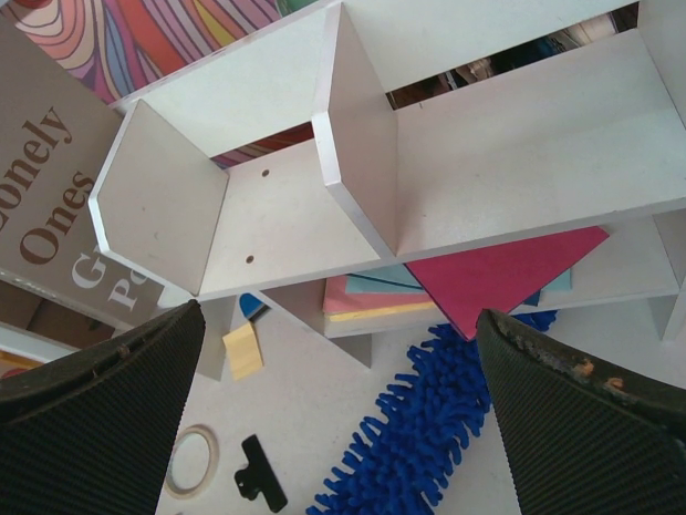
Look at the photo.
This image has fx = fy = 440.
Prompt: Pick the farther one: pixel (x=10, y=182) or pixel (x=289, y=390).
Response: Pixel (x=289, y=390)

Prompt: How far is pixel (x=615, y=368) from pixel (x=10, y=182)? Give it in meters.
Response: 0.367m

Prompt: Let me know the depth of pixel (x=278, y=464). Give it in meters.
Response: 0.545m

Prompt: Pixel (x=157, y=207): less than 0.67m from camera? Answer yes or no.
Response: Yes

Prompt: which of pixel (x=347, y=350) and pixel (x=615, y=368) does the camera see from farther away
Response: Pixel (x=347, y=350)

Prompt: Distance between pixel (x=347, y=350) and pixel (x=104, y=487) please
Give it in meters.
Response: 0.421m

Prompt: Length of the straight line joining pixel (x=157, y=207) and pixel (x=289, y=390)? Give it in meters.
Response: 0.325m

